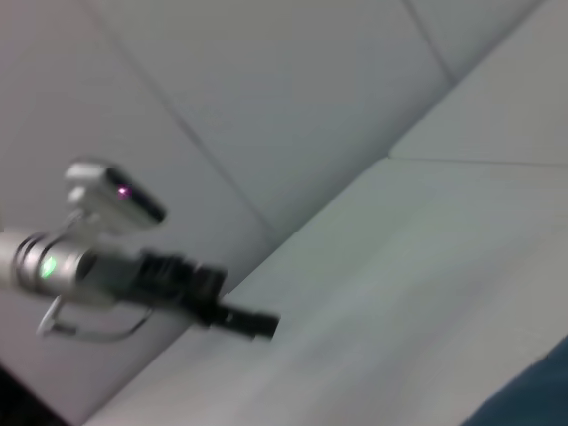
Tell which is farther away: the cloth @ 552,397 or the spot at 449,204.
The spot at 449,204.
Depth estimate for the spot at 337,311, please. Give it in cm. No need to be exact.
About 65cm.
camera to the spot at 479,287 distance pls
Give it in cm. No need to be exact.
About 55cm.
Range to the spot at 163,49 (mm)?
About 857mm.
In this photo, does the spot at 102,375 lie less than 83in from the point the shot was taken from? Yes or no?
Yes.
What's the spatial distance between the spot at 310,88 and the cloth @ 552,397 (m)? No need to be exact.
About 0.64m.
